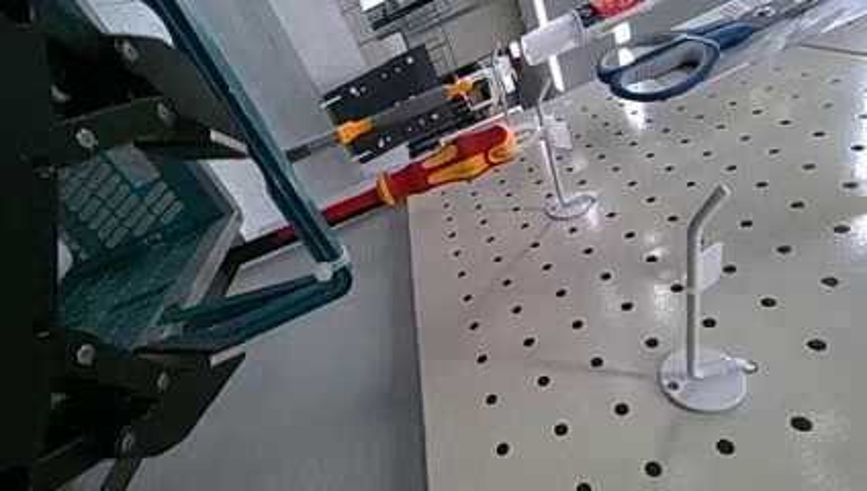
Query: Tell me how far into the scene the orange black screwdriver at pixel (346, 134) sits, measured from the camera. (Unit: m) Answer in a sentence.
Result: Judging by eye, the orange black screwdriver at pixel (346, 134) is 0.462 meters from the camera.
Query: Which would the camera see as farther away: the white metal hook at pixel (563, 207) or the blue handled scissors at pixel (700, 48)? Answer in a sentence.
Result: Of the two, the white metal hook at pixel (563, 207) and the blue handled scissors at pixel (700, 48), the farther is the white metal hook.
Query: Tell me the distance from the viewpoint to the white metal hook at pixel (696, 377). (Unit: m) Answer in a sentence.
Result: Judging by eye, the white metal hook at pixel (696, 377) is 0.194 meters from the camera.
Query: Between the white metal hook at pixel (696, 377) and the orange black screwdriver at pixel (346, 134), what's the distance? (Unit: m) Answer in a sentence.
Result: In the real scene, the white metal hook at pixel (696, 377) and the orange black screwdriver at pixel (346, 134) are separated by 0.382 meters, point to point.
